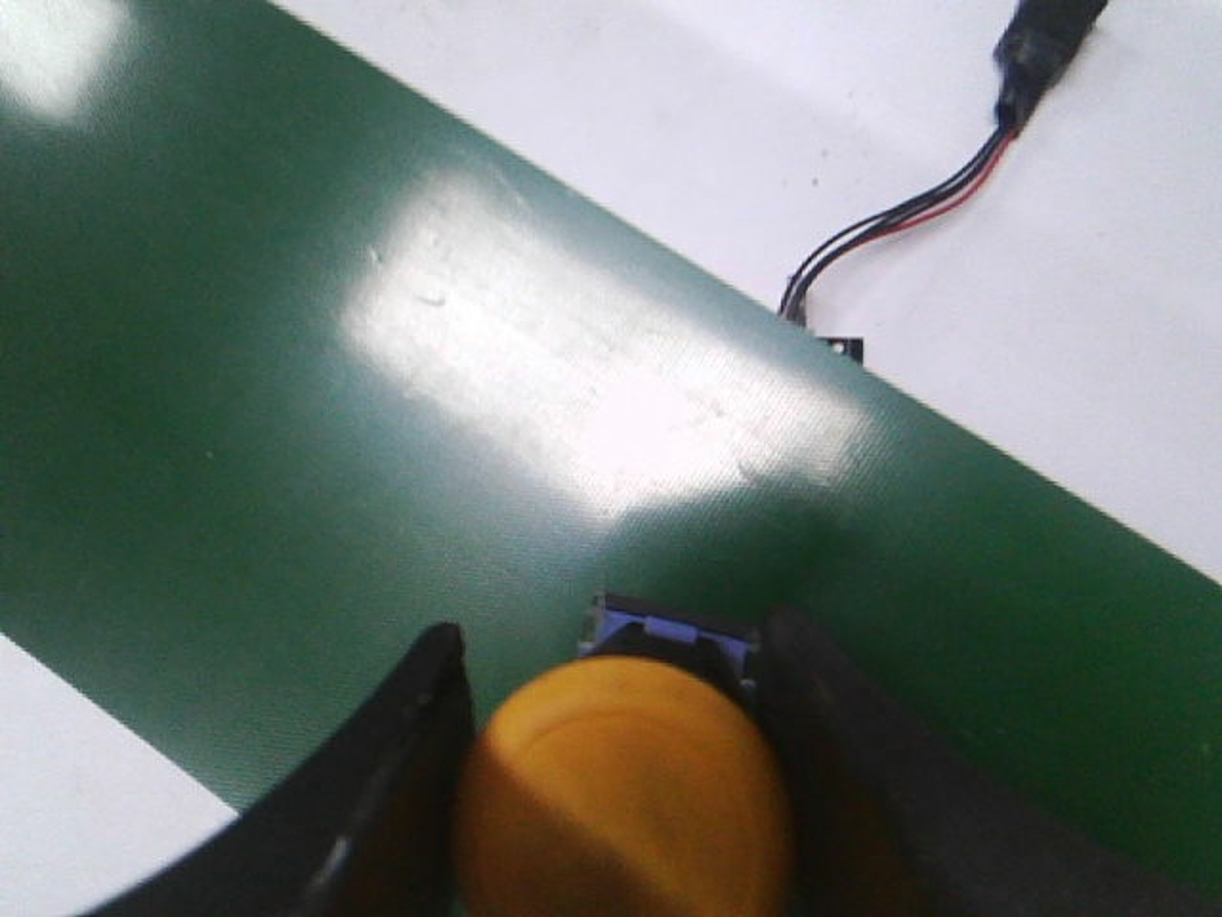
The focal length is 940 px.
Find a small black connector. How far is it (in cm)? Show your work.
Position in the image: (1045, 33)
Endpoints: (1005, 34), (1064, 70)
Apparent size = √((1064 − 1005)² + (70 − 34)²) = 69 px
Physical size ≈ 1.8 cm
Distance = focal length × physical size ÷ apparent size = 940 × 1.8 ÷ 69 = 24.5 cm
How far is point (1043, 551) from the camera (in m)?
0.186
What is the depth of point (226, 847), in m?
0.071
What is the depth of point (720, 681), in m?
0.106
